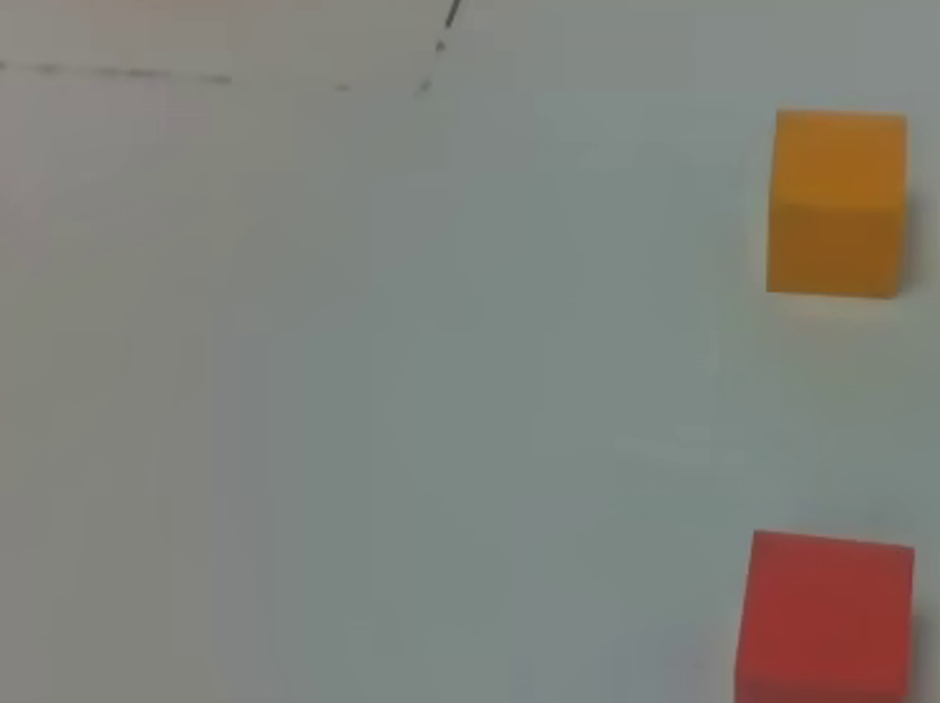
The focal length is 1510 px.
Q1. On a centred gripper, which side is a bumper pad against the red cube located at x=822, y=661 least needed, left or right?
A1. Left.

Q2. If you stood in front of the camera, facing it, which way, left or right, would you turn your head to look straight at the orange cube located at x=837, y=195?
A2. Left.

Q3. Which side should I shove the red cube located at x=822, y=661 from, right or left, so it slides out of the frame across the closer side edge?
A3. Left.

